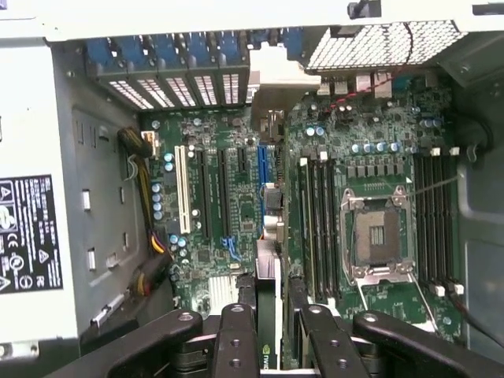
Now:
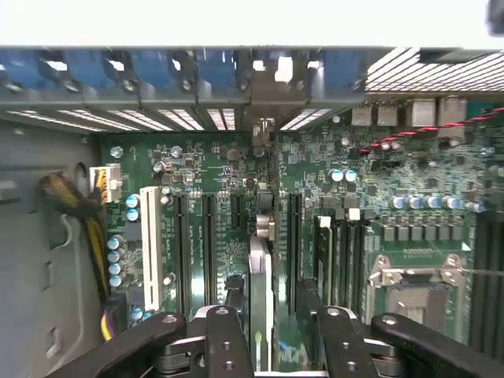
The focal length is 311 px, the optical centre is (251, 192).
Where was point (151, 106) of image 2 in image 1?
[193, 73]
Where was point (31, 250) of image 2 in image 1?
[114, 174]
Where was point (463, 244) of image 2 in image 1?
[406, 178]
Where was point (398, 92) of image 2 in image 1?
[343, 69]
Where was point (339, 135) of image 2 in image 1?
[309, 103]
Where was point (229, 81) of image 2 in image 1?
[235, 54]
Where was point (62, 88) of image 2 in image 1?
[147, 63]
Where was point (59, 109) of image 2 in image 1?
[140, 79]
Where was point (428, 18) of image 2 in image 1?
[322, 13]
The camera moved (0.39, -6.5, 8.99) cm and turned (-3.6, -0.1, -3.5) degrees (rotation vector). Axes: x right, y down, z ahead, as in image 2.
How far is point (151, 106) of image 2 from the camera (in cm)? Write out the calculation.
In image 1: (193, 73)
Lens distortion: small
Without the rotation = (193, 73) rotated by (3.6, 0.1, 3.5) degrees = (200, 47)
Disparity in y = 47 - 106 = -59 px
Pixels from centre = 47 - 192 = -145 px
Depth = (focal length · move down - pixels from centre · move ahead) / disparity = (311 · (-6.5) - (-145) · 8.99) / (-59) = (-2021.5 - (-1303.55)) / (-59) = -717.95 / (-59) = 12.2 cm
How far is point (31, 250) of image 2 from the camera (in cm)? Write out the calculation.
In image 1: (114, 174)
Lens distortion: small
Without the rotation = (114, 174) rotated by (3.6, 0.1, 3.5) degrees = (116, 146)
Disparity in y = 146 - 250 = -104 px
Pixels from centre = 146 - 192 = -46 px
Depth = (focal length · move down - pixels from centre · move ahead) / disparity = (311 · (-6.5) - (-46) · 8.99) / (-104) = (-2021.5 - (-413.54)) / (-104) = -1607.96 / (-104) = 15.5 cm
